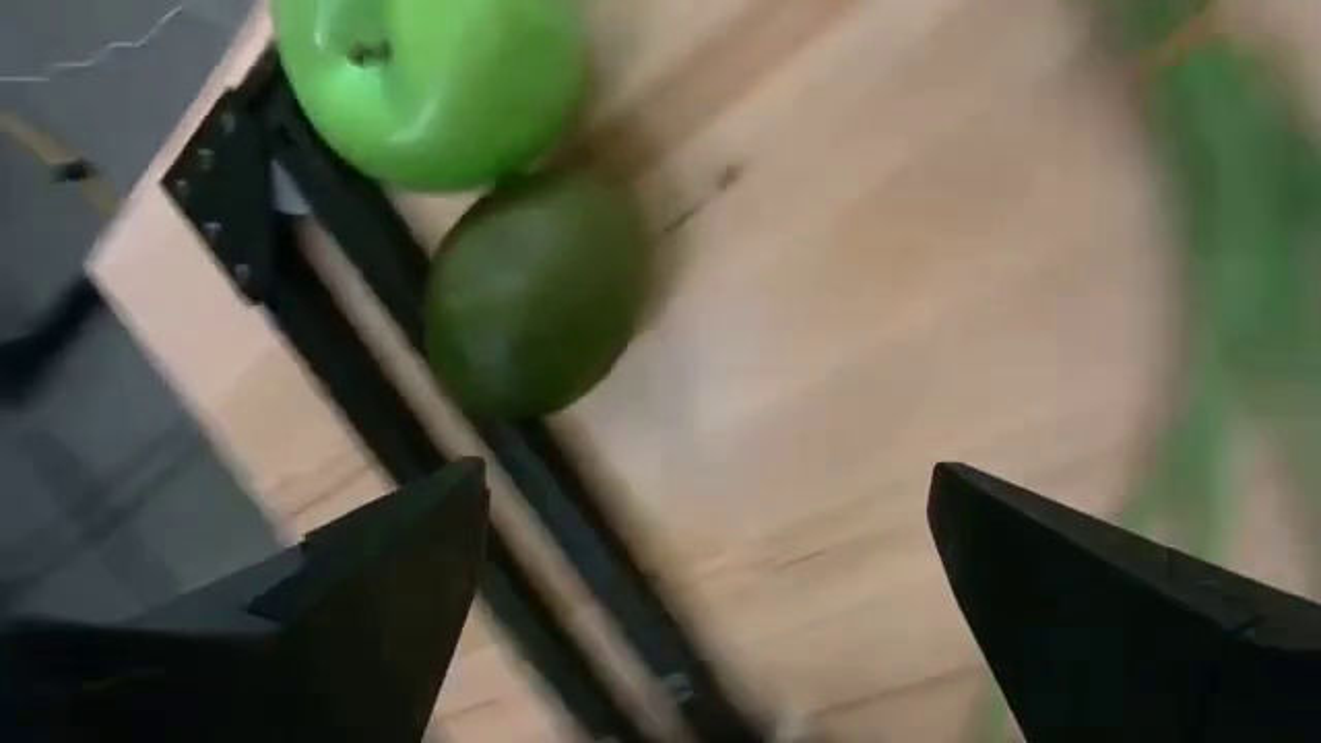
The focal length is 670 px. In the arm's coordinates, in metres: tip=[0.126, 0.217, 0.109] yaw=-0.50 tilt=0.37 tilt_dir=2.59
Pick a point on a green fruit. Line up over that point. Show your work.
Green fruit: at (543, 259)
Spot straight below the gripper: (832, 321)
Error right in the image ≈ -0.083 m
Error up in the image ≈ 0.022 m
Image right, in the arm's axes = (cos(yaw), sin(yaw)) = (cos(-0.50), sin(-0.50)) = (0.878, -0.479)
Image up, in the arm's axes = (-sin(yaw), cos(yaw)) = (0.479, 0.878)
Move = error right * image right + error up * image up = -0.083 * (0.878, -0.479) + 0.022 * (0.479, 0.878) = (-0.062, 0.059) m
Goal = tip + move = (0.126, 0.217) + (-0.062, 0.059) = (0.064, 0.276) m
Distance to move = sqrt((-0.062)^2 + 0.059^2) = 0.086 m
Already lined up (within 0.02 m)? 0.086 >= 0.02, so no
